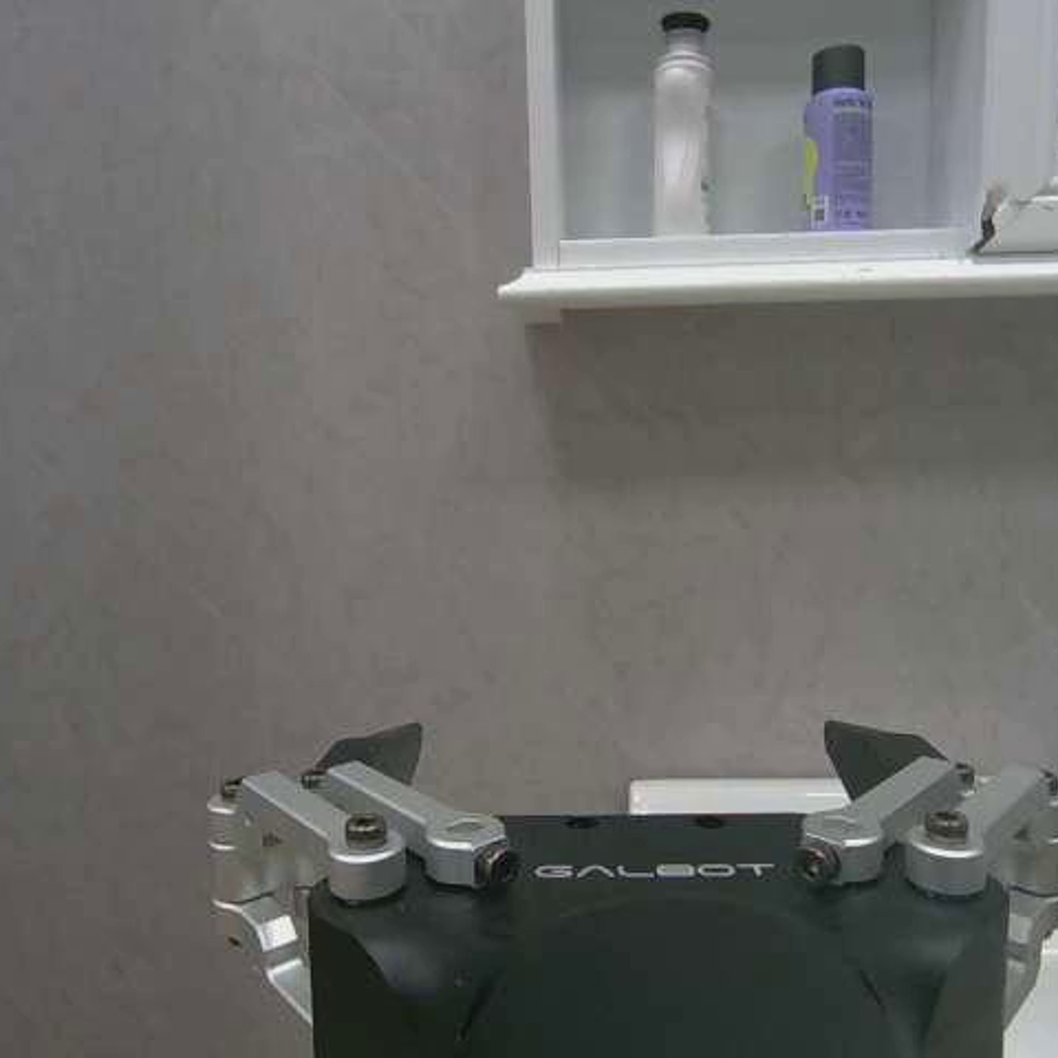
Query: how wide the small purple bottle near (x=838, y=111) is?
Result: 4.1 cm
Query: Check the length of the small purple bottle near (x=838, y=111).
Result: 11.9 cm
